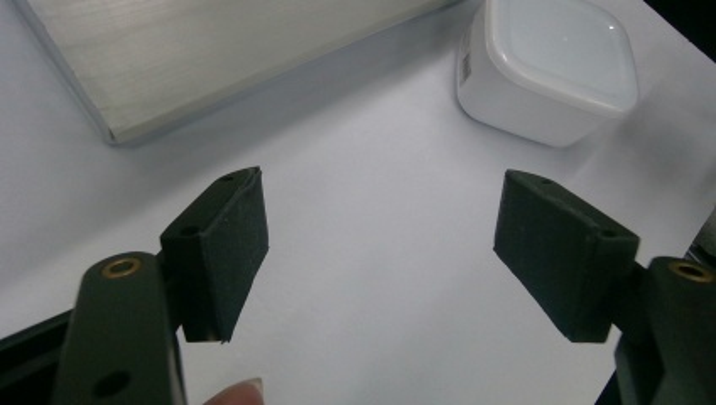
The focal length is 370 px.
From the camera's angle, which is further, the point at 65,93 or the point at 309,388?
the point at 65,93

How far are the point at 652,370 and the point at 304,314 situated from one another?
17.1 centimetres

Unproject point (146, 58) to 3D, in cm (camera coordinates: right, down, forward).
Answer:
(-13.5, -9.2, 23.1)

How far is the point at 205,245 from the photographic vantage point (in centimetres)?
7.2

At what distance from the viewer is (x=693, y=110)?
1.317 feet

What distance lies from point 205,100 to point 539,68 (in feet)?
0.731

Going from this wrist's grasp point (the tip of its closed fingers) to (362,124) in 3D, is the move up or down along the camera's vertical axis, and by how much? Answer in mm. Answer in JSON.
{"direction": "up", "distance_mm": 54}

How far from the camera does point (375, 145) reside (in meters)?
0.270

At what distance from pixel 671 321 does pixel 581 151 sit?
317 millimetres

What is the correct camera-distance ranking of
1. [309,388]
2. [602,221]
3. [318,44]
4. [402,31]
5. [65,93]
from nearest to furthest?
[602,221] → [309,388] → [65,93] → [318,44] → [402,31]

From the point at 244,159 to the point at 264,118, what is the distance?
3.5 centimetres

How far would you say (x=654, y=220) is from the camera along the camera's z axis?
32.0cm

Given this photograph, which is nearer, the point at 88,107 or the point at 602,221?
the point at 602,221

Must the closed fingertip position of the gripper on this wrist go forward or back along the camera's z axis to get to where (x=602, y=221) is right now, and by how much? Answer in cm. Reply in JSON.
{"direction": "back", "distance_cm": 3.0}

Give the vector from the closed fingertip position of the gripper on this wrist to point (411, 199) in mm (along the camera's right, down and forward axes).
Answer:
(33, 3, 152)

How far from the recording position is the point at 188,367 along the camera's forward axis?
0.604ft

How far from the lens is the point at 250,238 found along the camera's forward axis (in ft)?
0.318

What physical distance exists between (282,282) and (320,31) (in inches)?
7.49

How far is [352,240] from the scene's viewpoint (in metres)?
0.236

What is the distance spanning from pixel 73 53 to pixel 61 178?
7.8 cm

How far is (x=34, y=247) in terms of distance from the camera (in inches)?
7.35

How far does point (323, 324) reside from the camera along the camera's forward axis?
0.210 metres

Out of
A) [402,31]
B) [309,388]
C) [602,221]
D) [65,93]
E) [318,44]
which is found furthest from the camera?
[402,31]

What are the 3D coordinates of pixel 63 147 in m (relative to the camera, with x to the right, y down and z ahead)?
(-0.170, -0.032, 0.210)

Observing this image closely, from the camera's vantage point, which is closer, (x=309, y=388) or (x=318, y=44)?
(x=309, y=388)

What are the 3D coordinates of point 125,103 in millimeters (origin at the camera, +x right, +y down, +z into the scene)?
(-138, -59, 215)

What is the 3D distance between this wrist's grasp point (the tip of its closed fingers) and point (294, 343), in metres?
0.132
